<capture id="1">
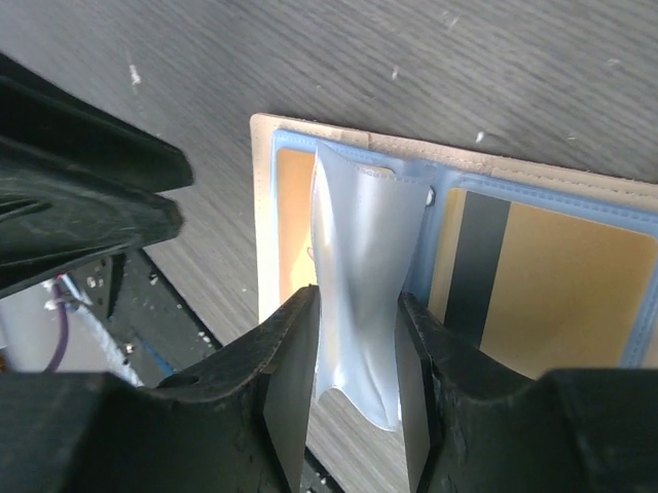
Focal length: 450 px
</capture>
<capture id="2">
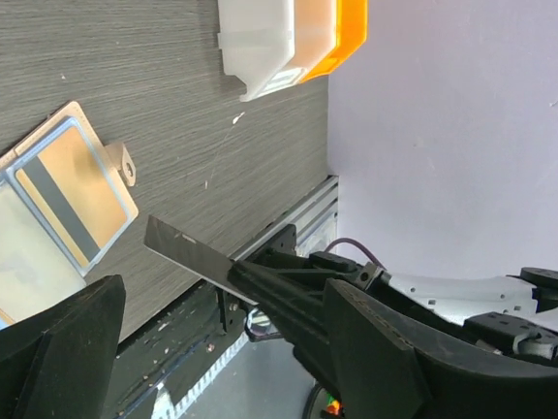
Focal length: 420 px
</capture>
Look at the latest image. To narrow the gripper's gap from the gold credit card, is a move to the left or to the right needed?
left
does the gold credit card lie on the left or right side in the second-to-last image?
right
